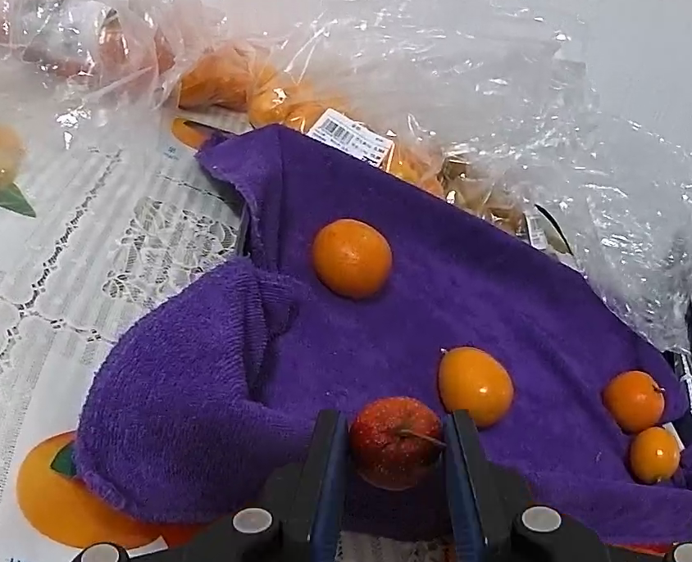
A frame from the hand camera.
- depth of the spot at x=452, y=112
- 16.0 in
- Tell me which of the spot at x=509, y=147 and the spot at x=1, y=131 is more distant from the lens.
- the spot at x=509, y=147
- Range to the spot at x=429, y=52?
- 15.2 in
